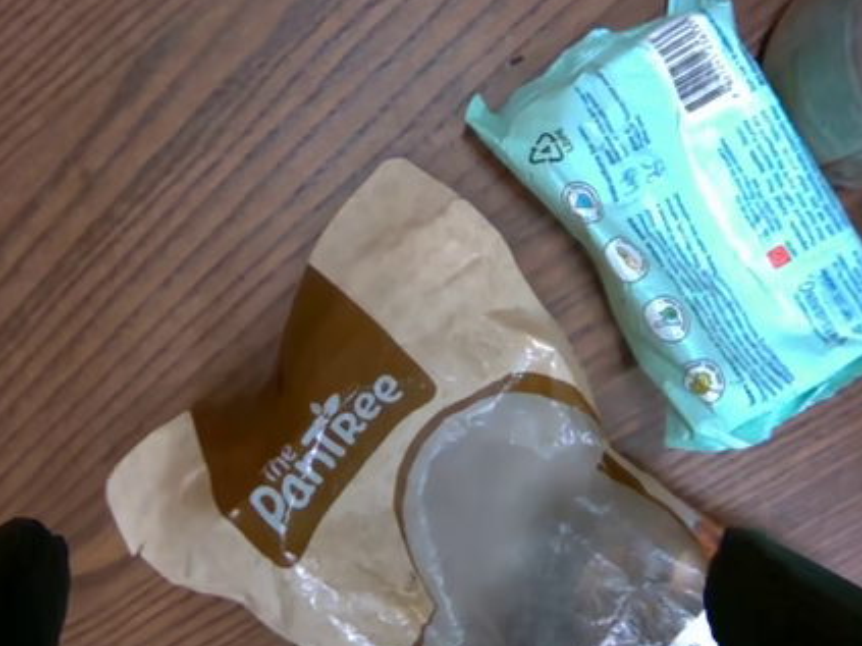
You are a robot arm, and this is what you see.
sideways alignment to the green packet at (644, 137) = Right 7 cm
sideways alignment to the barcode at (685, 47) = Right 9 cm
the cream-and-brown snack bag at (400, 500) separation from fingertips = 11 cm
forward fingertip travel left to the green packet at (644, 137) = 11 cm
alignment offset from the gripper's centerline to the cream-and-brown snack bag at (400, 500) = Right 1 cm and down 7 cm
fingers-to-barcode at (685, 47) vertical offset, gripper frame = Up 6 cm
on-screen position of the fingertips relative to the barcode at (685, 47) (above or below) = Below
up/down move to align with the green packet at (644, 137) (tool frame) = Up 4 cm
